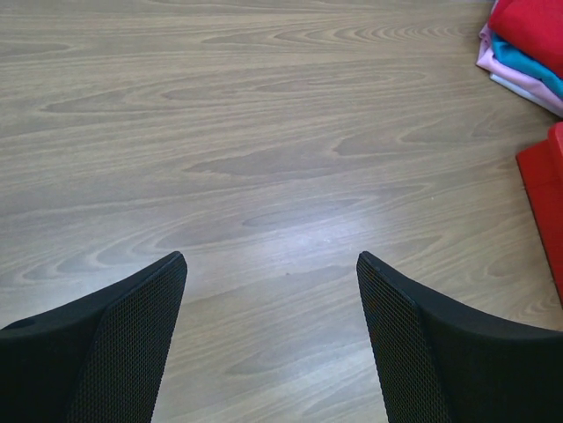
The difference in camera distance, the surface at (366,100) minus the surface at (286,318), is 0.098 meters.
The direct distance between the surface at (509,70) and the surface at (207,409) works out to 0.648 meters.
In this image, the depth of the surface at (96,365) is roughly 0.080 meters.
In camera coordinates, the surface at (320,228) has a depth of 0.419 meters.
